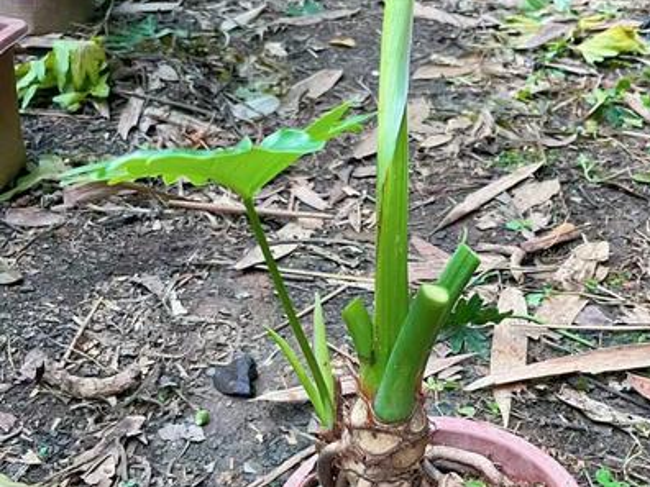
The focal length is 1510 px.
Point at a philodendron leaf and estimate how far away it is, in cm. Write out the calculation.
Position in the image: (225, 161)
Edges: (64, 181), (363, 122)
Size in the image = √((363 - 64)² + (181 - 122)²) = 305 px
Actual size ≈ 15.6 cm
Distance from the camera = focal length · actual size / size in the image = 1510 · 15.6 / 305 = 77.2 cm
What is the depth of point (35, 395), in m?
1.28
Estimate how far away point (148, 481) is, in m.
1.20
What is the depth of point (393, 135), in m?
0.82
